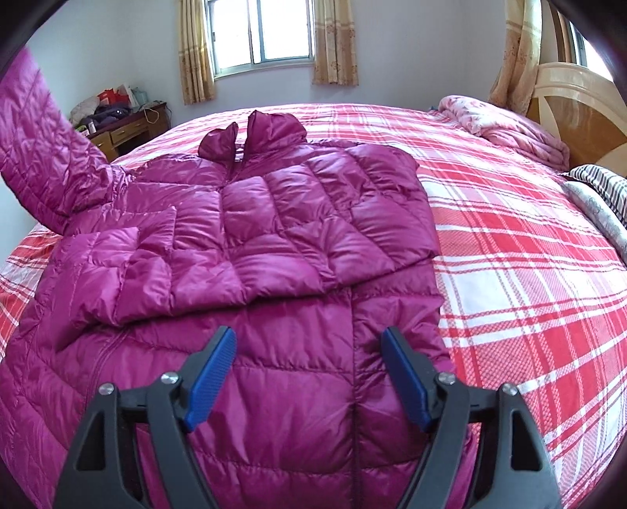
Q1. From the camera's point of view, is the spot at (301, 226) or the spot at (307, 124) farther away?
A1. The spot at (307, 124).

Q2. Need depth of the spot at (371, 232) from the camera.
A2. 152 mm.

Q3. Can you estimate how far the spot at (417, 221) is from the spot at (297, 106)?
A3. 1050 mm.

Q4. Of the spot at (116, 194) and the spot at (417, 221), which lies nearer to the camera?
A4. The spot at (417, 221).

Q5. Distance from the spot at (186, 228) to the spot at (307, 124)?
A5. 505 mm.

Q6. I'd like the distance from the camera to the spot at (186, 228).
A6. 162 mm.

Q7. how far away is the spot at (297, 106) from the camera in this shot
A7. 923 mm.

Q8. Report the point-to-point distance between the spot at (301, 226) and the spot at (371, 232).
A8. 47 mm.

